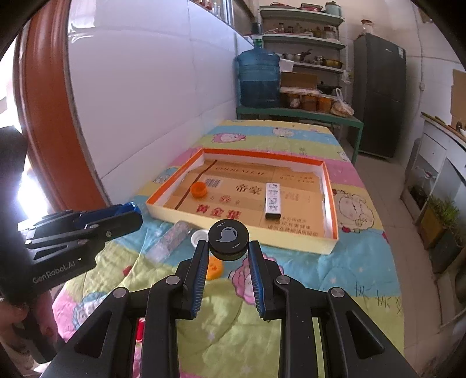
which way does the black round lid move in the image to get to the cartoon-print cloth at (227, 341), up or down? down
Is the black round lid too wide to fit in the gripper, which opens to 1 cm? yes
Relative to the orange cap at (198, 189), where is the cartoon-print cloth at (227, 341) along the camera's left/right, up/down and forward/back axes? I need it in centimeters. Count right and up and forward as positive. (+5.6, -16.5, -18.8)
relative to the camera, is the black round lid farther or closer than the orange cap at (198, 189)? closer
